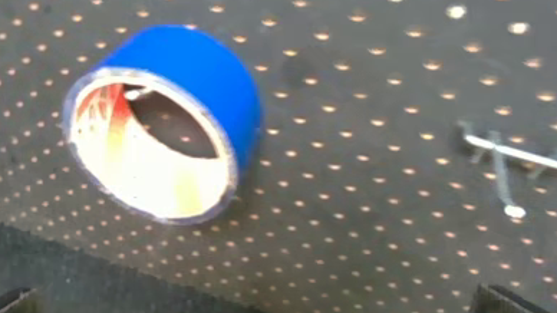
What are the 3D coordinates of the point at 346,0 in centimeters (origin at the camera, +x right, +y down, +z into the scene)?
(3.0, -6.9, 20.7)

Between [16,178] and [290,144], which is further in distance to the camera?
[16,178]

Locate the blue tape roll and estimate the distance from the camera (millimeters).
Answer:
[165, 122], 280 millimeters

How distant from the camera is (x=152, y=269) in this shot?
15.59 inches

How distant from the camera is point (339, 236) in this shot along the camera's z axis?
1.010 feet

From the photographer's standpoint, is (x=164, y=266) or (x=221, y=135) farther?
(x=164, y=266)

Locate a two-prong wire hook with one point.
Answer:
(526, 154)

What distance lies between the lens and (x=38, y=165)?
0.340m

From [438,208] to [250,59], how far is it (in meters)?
0.135

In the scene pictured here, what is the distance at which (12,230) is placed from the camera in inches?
16.02

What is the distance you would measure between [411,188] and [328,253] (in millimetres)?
84

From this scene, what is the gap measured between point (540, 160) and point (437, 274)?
0.357 ft

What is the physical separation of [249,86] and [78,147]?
9.3 cm

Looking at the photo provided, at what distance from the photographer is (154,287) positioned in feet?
1.295

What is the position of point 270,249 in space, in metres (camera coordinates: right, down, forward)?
(-0.006, 0.066, 0.336)

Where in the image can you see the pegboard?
[404, 16]

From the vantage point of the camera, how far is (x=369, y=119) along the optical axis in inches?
9.57

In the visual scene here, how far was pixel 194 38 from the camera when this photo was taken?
0.752 feet

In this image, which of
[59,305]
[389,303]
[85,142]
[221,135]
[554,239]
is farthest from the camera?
[59,305]

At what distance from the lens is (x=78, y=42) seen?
0.257 m
